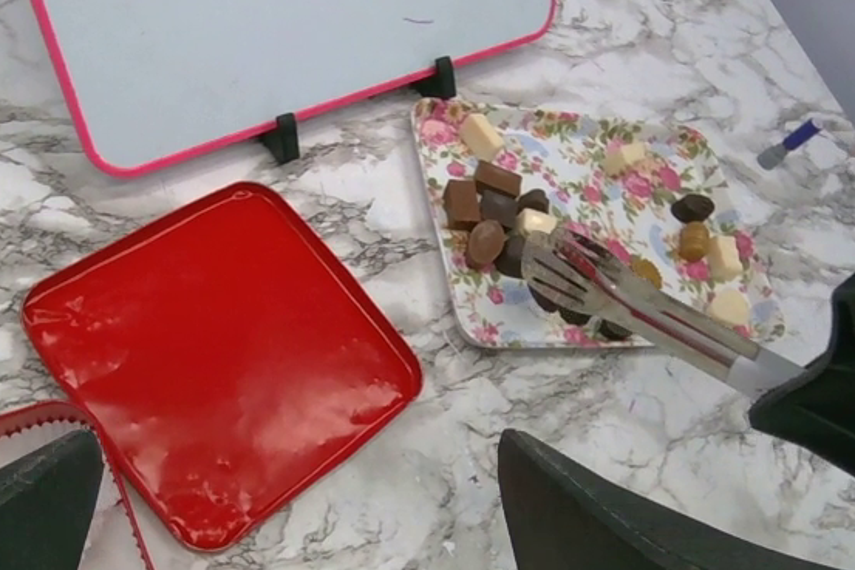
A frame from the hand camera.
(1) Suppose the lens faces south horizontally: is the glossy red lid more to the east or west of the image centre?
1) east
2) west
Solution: 1)
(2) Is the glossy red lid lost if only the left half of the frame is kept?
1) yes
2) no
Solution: 2)
